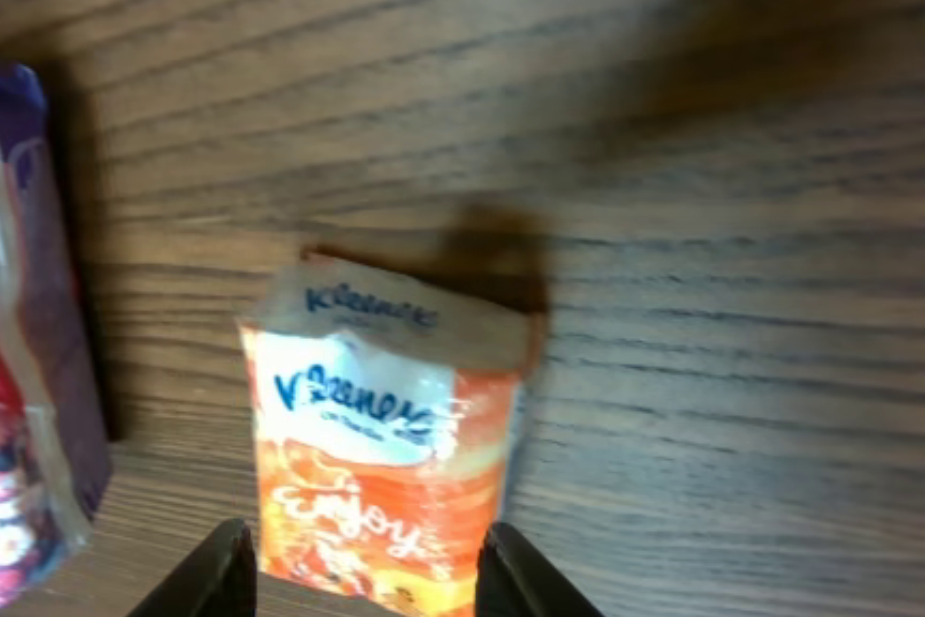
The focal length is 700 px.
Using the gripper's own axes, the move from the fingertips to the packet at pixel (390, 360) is 5 millimetres right, 14 millimetres up and 31 millimetres forward.
